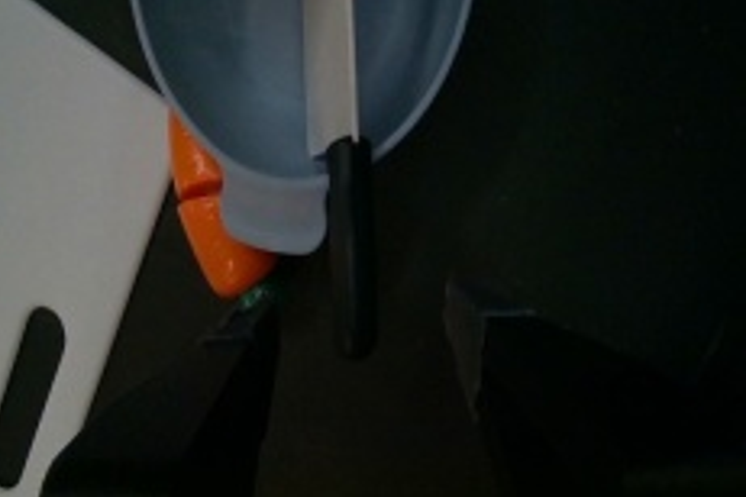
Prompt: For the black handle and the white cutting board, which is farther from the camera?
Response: white cutting board

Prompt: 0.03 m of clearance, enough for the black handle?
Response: yes

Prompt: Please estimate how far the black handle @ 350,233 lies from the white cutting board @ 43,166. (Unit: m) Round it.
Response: 0.17

